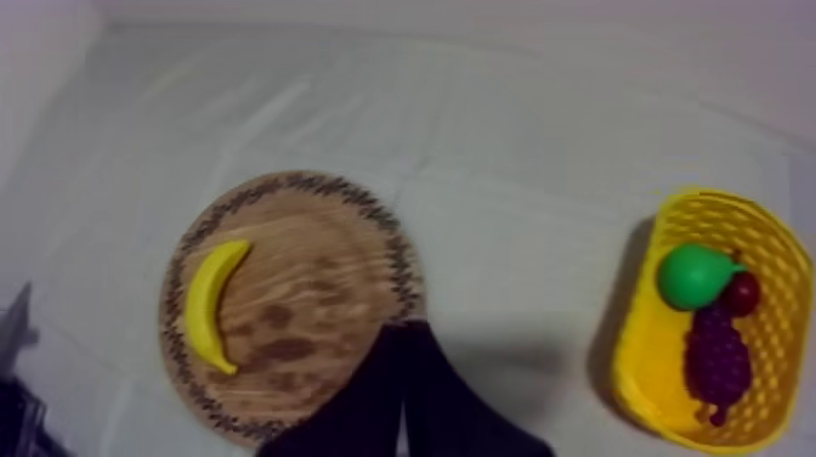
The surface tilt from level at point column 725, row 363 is 16 degrees.
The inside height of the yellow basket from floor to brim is 10.6cm.
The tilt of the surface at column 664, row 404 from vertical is 87 degrees.
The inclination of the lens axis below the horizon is 66 degrees.
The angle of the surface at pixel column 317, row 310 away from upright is 88 degrees.
